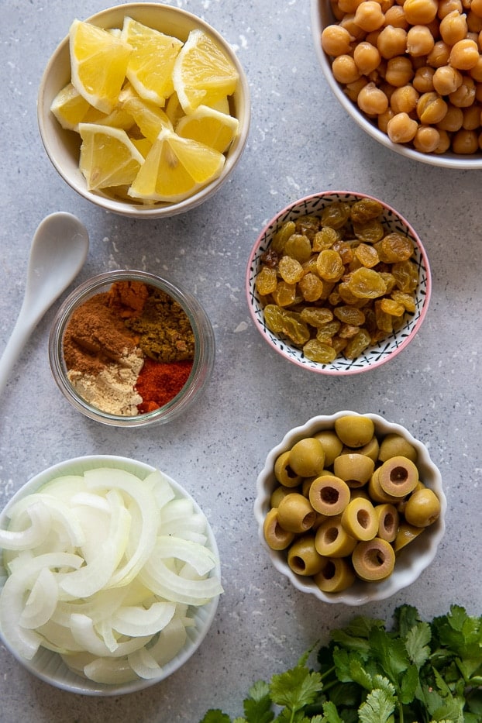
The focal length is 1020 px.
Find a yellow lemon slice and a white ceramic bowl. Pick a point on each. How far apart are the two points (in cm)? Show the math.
Yellow lemon slice: pixel (176, 169), depth ≈ 49.5 cm
White ceramic bowl: pixel (404, 558), depth ≈ 50.2 cm
Gap across the image ≈ 22.0 cm
Depth gap = 50.2 − 49.5 = 0.7 cm
Total distance = √(gap across the image² + depth gap²) = √(22.0² + 0.7²) = 22.0 cm
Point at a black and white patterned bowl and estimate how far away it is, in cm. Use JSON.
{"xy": [371, 352], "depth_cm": 52.1}
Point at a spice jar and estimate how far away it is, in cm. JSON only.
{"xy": [131, 349], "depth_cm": 52.1}
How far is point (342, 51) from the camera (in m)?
0.50
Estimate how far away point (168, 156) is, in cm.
49.1
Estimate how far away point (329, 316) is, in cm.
51.3
